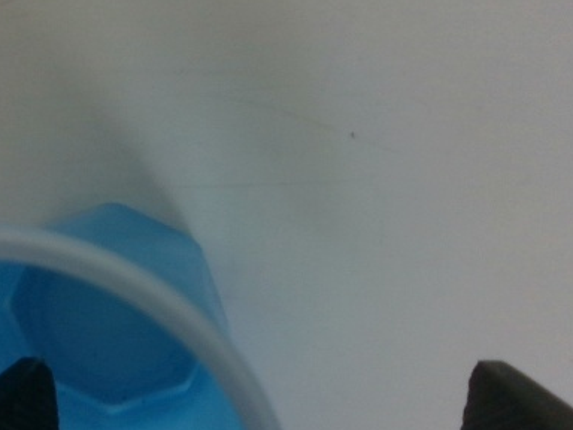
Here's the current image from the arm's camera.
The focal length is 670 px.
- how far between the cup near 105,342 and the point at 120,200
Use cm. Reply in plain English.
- ~3 cm
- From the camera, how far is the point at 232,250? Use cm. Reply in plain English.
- 15 cm from the camera.
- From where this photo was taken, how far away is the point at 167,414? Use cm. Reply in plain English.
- Around 15 cm.
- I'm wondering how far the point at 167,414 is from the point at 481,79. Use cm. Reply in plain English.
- Looks like 10 cm.
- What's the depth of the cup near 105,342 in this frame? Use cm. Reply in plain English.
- 15 cm from the camera.
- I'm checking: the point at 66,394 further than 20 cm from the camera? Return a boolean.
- false
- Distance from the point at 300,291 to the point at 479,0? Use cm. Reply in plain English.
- The distance is about 7 cm.
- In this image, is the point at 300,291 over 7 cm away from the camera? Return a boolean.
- true
